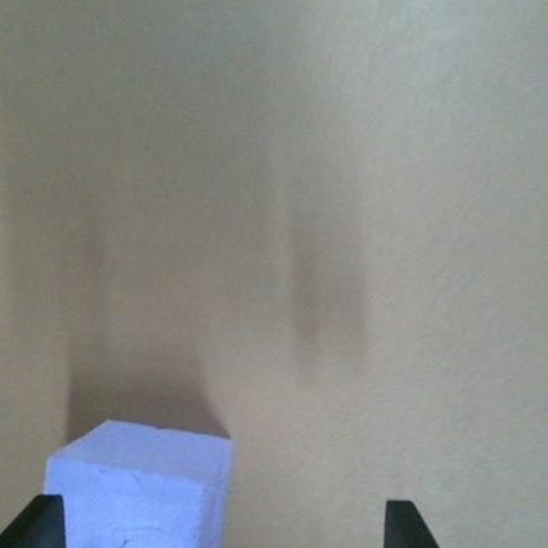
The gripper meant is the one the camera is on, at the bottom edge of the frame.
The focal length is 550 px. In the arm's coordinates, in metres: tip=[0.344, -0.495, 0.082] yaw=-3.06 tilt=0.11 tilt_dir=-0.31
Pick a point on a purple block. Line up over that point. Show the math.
Purple block: at (141, 519)
Spot straight below the gripper: (258, 447)
Error right in the image ≈ -0.037 m
Error up in the image ≈ -0.010 m
Image right, in the arm's axes = (cos(yaw), sin(yaw)) = (cos(-3.06), sin(-3.06)) = (-0.997, -0.082)
Image up, in the arm's axes = (-sin(yaw), cos(yaw)) = (0.082, -0.997)
Move = error right × image right + error up × image up = -0.037 × (-0.997, -0.082) + (-0.010) × (0.082, -0.997) = (0.036, 0.013) m
New position = tip + move = (0.344, -0.495) + (0.036, 0.013) = (0.380, -0.482) m
Length of the move = √(0.036² + 0.013²) = 0.038 m
Lined up before moving (within 0.02 m)? 0.038 ≥ 0.02, so no
